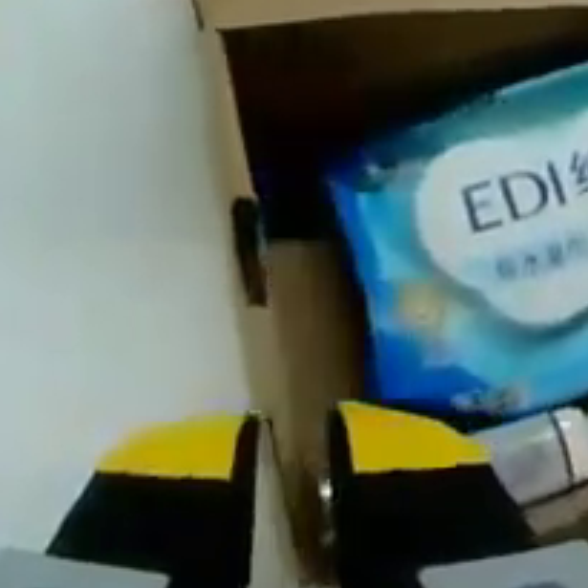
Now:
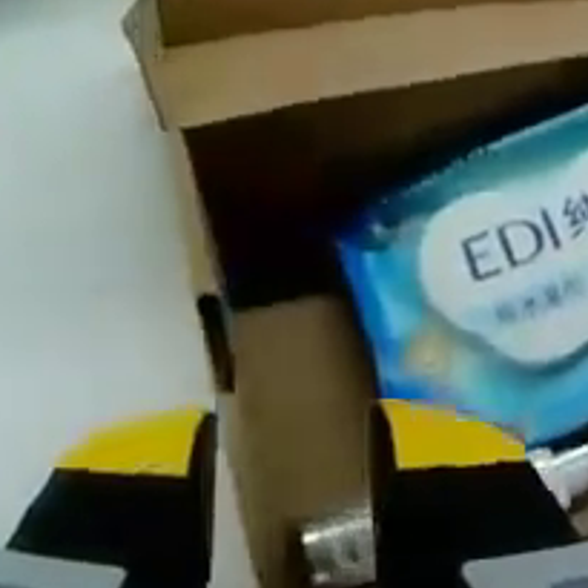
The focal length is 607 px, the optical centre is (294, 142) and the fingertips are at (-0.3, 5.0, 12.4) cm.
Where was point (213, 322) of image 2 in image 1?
[246, 230]
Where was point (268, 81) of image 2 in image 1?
out of view
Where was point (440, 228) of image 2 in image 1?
[439, 173]
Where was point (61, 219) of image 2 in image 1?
[75, 137]
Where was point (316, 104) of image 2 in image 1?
[364, 19]
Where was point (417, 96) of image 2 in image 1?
[461, 24]
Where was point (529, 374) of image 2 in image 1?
[526, 336]
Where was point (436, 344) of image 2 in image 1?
[430, 297]
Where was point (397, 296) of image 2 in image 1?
[391, 242]
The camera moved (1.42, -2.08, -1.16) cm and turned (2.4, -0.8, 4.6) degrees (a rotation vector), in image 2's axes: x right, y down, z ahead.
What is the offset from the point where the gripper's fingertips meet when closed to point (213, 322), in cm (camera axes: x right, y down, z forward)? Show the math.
Match in image 1: (246, 230)
Lens distortion: too large to triangulate
Depth ≈ 16.0 cm
Right of the camera ≈ -2.2 cm
Down from the camera ≈ 4.9 cm
From the fingertips = (right, down, depth) - fingertips = (-2.2, 4.9, 16.0) - (-0.3, 5.0, 12.4) = (-1.9, -0.1, 3.6) cm
Is that point where the fingertips would close? no
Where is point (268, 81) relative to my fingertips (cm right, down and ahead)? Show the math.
Match in image 1: out of view, so can't triangulate
Depth ≈ 23.3 cm
Right of the camera = (x - centre x) × depth / focal length = (268 - 294) × 23.3 / 607 = -1.0 cm
Down from the camera = (y - centre y) × depth / focal length = (81 - 142) × 23.3 / 607 = -2.3 cm
From the fingertips = (right, down, depth) - fingertips = (-1.0, -2.3, 23.3) - (-0.3, 5.0, 12.4) = (-0.7, -7.3, 10.9) cm
Is that point where the fingertips would close? no
